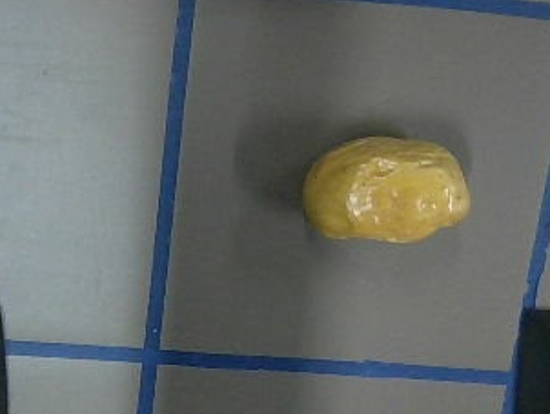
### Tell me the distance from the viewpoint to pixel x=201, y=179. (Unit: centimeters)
Roughly 50.1 cm

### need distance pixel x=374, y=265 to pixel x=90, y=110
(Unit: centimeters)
Roughly 19.7 cm

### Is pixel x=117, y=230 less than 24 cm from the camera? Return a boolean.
False

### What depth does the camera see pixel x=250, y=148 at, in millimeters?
Roughly 503 mm

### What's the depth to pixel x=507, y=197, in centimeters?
Roughly 53.5 cm

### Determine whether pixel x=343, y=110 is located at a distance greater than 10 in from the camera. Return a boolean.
True

